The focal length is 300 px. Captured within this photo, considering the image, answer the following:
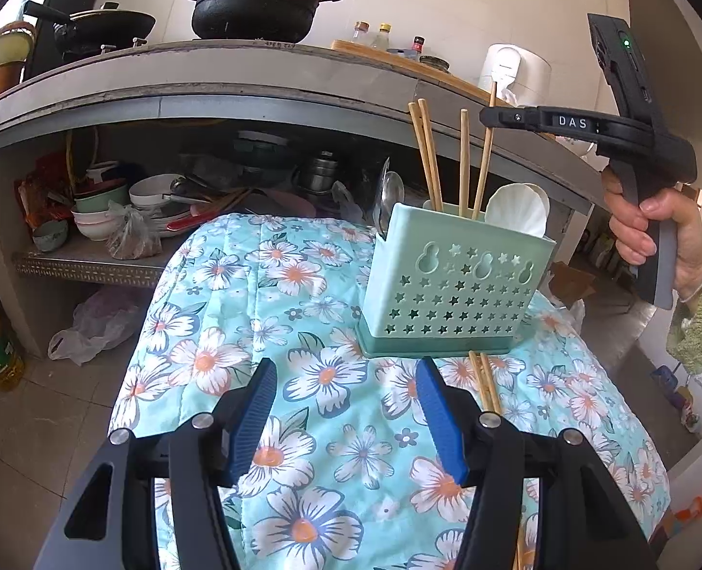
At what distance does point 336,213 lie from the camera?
0.77 meters

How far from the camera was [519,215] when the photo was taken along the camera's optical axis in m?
0.27

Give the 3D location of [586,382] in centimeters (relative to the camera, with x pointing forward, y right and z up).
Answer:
(28.3, 30.9, -12.5)

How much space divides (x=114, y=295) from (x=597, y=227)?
515.8 centimetres

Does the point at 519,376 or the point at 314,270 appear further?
the point at 314,270

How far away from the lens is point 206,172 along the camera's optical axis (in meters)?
0.69

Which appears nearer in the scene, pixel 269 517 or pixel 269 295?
pixel 269 517

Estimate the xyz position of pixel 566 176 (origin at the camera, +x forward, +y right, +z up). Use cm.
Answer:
(46.2, 44.0, 22.3)

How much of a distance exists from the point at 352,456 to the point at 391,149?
89.7 cm

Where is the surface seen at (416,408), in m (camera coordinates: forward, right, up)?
(0.233, 0.056, -0.104)

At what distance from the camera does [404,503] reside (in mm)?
158

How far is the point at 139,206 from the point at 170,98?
332mm

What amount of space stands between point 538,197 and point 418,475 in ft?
0.90

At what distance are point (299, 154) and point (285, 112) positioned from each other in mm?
481

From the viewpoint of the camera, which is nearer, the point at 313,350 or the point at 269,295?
the point at 313,350

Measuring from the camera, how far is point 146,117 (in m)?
0.33

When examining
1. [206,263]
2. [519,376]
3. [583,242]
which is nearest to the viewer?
[519,376]

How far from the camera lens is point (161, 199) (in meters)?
0.55

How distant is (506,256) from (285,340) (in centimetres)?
21.9

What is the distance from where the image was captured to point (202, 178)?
0.68 metres

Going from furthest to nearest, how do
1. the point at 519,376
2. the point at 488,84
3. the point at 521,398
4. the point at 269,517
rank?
the point at 488,84 → the point at 519,376 → the point at 521,398 → the point at 269,517

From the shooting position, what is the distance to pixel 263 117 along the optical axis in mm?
375

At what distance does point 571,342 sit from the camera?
1.129 ft
